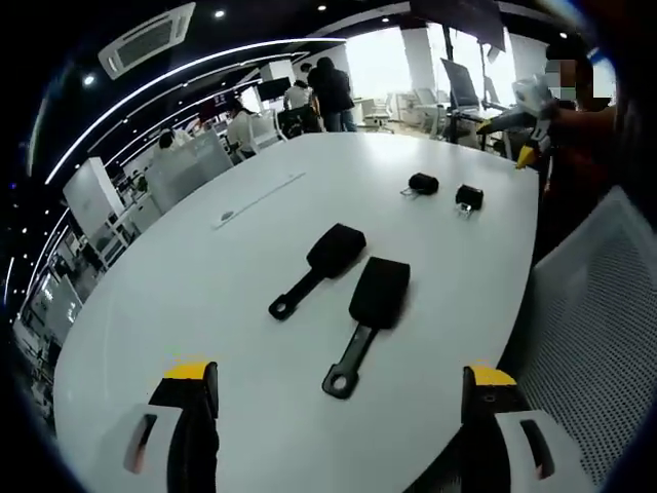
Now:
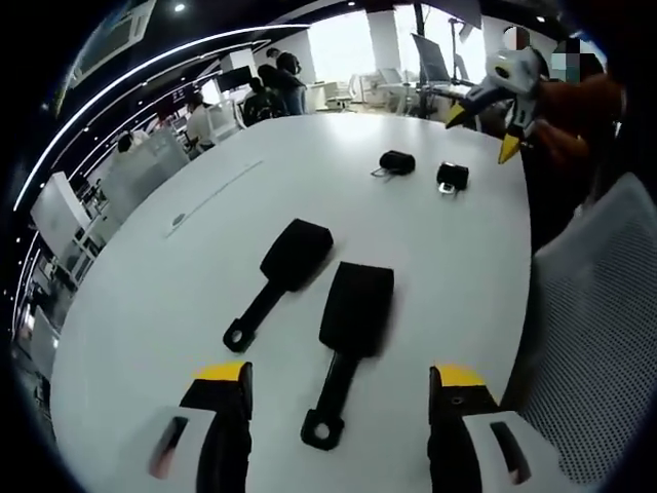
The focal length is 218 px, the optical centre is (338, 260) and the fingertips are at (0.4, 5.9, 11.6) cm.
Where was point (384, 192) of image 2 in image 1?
[411, 208]
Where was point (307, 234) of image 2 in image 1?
[345, 235]
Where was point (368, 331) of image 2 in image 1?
[387, 310]
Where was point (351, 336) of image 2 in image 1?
[373, 313]
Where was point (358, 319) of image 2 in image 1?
[379, 299]
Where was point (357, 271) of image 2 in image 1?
[382, 265]
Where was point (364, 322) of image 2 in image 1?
[383, 301]
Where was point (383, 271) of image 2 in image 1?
[402, 266]
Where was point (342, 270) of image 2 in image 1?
[370, 263]
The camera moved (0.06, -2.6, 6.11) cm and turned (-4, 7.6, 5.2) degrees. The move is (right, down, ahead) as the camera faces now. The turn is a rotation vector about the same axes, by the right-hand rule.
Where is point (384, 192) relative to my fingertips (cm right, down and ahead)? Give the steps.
In image 1: (411, 208)
Lens distortion: small
With the camera's turn undone = (411, 208) rotated by (4, -7.6, -5.2) degrees = (376, 189)
Disparity in x = 376 − 384 = -8 px, too small to triangulate
Depth by eye ≈ 30.2 cm
Right of the camera ≈ 6.8 cm
Down from the camera ≈ -9.9 cm
From the fingertips = (right, down, depth) − fingertips = (6.8, -9.9, 30.2) − (0.4, 5.9, 11.6) = (6.4, -15.8, 18.6) cm
Between the fingers? no
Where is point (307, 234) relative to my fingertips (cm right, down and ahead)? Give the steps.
In image 1: (345, 235)
Lens distortion: small
With the camera's turn undone = (345, 235) rotated by (4, -7.6, -5.2) degrees = (313, 220)
Disparity in y = 220 − 234 = -14 px
Pixels from centre = 220 − 260 = -40 px
Depth = (focal length × move down − pixels from centre × move ahead) / disparity = (218 × (-2.6) − (-40) × 6.11) / (-14) = (-566.8 − (-244.4)) / (-14) = -322.4 / (-14) = 23.0 cm
Right of the camera = (x − centre x) × depth / focal length = (307 − 338) × 23.0 / 218 = -3.3 cm
Down from the camera = (y − centre y) × depth / focal length = (234 − 260) × 23.0 / 218 = -2.7 cm
From the fingertips = (right, down, depth) − fingertips = (-3.3, -2.7, 23.0) − (0.4, 5.9, 11.6) = (-3.7, -8.6, 11.4) cm
Between the fingers? no
